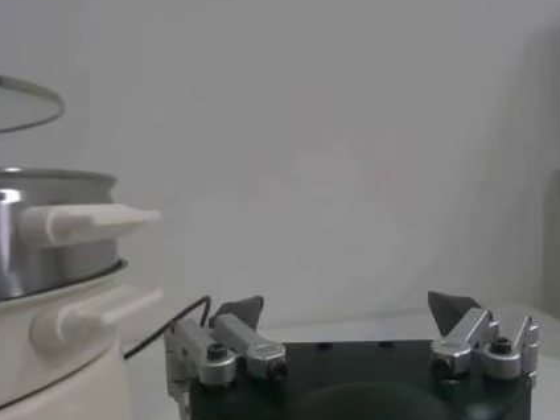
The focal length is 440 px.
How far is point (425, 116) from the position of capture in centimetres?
64.1

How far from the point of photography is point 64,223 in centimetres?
26.8

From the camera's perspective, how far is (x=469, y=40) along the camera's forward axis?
0.635 meters

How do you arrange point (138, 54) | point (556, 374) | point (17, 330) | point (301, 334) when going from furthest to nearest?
point (138, 54), point (301, 334), point (556, 374), point (17, 330)

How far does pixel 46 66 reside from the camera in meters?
0.675

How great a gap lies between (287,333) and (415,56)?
0.453 metres

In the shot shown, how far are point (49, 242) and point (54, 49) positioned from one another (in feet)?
1.683

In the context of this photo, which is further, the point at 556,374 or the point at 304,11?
the point at 304,11

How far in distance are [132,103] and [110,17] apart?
0.129 metres

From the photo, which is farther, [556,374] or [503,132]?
[503,132]

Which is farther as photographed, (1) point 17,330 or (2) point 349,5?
(2) point 349,5

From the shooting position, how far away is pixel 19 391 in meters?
0.271

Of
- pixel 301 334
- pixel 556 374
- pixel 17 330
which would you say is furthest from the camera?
pixel 301 334

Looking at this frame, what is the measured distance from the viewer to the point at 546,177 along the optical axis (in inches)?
24.90

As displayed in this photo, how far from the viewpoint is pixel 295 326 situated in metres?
0.643

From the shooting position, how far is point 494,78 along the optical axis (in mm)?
634

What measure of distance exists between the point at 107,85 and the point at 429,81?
1.575 ft

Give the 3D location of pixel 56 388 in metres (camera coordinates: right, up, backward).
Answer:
(-0.140, -0.113, -0.292)

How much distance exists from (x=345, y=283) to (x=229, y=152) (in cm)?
26.2

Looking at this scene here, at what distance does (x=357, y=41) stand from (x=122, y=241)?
0.456m

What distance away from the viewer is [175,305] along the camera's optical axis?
26.19 inches

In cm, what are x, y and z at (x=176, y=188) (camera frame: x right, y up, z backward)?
(-15.1, 3.2, -66.7)

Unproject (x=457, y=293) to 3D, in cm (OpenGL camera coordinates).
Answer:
(27.4, -13.0, -64.2)
